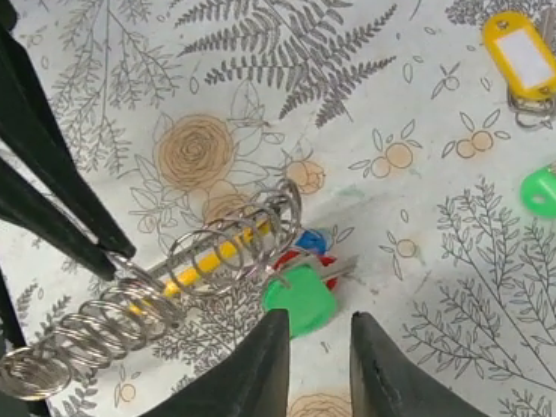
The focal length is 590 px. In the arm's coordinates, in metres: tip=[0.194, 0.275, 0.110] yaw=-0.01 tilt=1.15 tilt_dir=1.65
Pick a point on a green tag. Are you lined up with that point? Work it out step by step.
Green tag: pixel (549, 196)
Where the gripper would land, going straight down: (370, 359)
Offset right in the picture ≈ 0.075 m
Offset up in the picture ≈ 0.062 m
Picture right, in the arm's axes = (cos(yaw), sin(yaw)) = (cos(-0.01), sin(-0.01)) = (1.000, -0.010)
Picture up, in the arm's axes = (-sin(yaw), cos(yaw)) = (0.010, 1.000)
Move = offset right * picture right + offset up * picture up = 0.075 * (1.000, -0.010) + 0.062 * (0.010, 1.000) = (0.076, 0.061) m
New position = tip + move = (0.194, 0.275) + (0.076, 0.061) = (0.270, 0.336) m
Length of the move = sqrt(0.076^2 + 0.061^2) = 0.097 m
Lined up (within 0.02 m)? 0.097 >= 0.02, so no
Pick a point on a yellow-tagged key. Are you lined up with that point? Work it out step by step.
Yellow-tagged key: pixel (525, 60)
Where the gripper would land, going straight down: (370, 359)
Offset right in the picture ≈ 0.073 m
Offset up in the picture ≈ 0.127 m
Picture right, in the arm's axes = (cos(yaw), sin(yaw)) = (cos(-0.01), sin(-0.01)) = (1.000, -0.010)
Picture up, in the arm's axes = (-sin(yaw), cos(yaw)) = (0.010, 1.000)
Move = offset right * picture right + offset up * picture up = 0.073 * (1.000, -0.010) + 0.127 * (0.010, 1.000) = (0.074, 0.126) m
New position = tip + move = (0.194, 0.275) + (0.074, 0.126) = (0.268, 0.401) m
Length of the move = sqrt(0.074^2 + 0.126^2) = 0.146 m
Lined up (within 0.02 m)? 0.146 >= 0.02, so no
